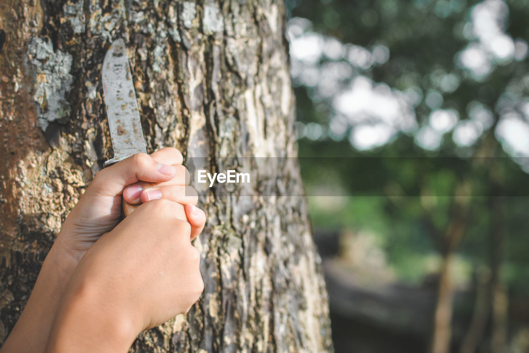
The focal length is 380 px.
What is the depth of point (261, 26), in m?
0.43
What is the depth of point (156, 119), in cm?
37.9
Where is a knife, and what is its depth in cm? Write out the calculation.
Location: (122, 109)
Endpoints: (115, 40), (131, 212)
Apparent size = √((131 − 115)² + (212 − 40)²) = 173 px
Physical size ≈ 16.0 cm
Depth = focal length × physical size / apparent size = 380 × 16.0 / 173 = 35.1 cm
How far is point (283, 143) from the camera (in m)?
0.46
